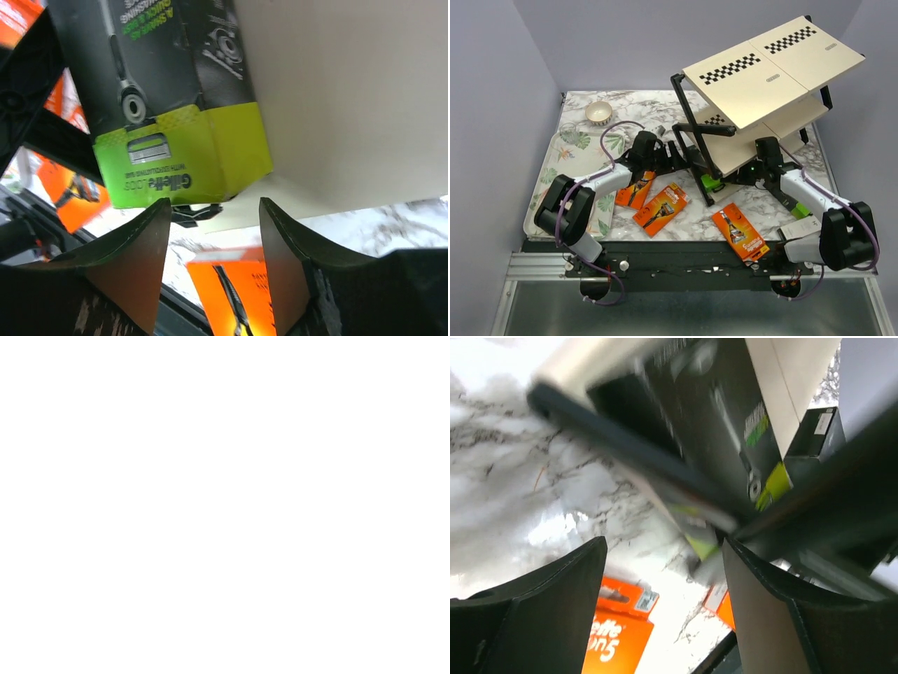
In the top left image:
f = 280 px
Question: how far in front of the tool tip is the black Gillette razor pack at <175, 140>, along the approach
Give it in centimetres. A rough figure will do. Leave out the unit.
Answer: 2

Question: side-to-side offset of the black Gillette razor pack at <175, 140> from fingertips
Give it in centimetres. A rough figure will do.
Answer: left 2

